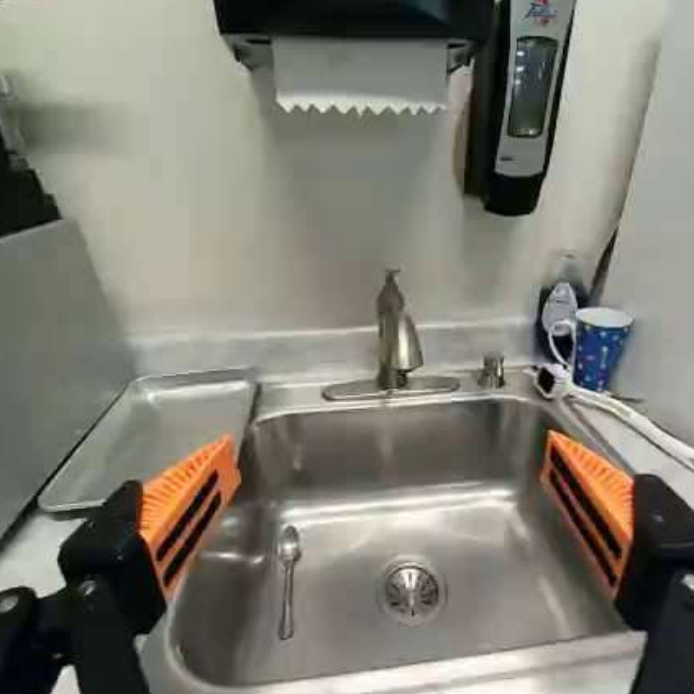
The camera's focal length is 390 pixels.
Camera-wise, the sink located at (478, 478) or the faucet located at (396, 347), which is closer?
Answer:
the faucet
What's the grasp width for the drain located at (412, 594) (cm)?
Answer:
10.2 cm
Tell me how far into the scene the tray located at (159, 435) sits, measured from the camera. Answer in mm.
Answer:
651 mm
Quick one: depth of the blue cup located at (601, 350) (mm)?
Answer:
674 mm
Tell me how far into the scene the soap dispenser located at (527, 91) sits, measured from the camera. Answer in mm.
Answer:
554 mm
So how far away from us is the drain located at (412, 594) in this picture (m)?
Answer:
0.619 m
